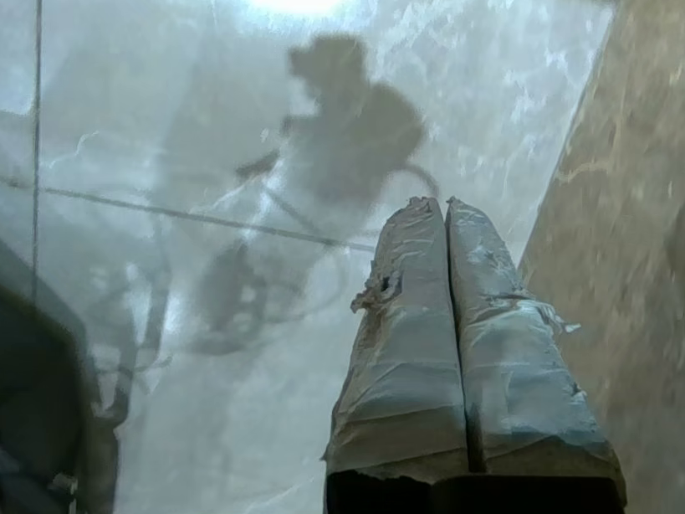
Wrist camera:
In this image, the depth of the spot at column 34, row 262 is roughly 650 millimeters.
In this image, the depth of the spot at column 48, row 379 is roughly 603 millimeters.
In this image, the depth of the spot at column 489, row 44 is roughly 573 millimeters.
